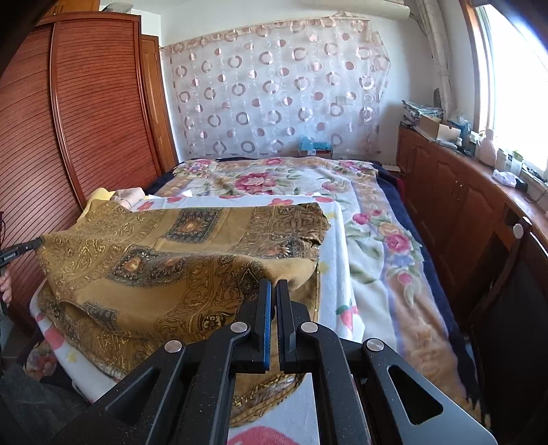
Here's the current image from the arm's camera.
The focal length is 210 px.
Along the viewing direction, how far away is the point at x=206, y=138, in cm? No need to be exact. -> Roughly 200 cm
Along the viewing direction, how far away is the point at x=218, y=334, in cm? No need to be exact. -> Roughly 7 cm
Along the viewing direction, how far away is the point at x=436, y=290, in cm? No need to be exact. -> Roughly 44 cm
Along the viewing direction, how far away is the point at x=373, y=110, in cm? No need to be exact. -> Roughly 151 cm
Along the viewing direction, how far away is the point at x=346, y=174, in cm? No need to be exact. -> Roughly 115 cm
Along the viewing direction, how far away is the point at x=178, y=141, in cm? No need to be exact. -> Roughly 205 cm
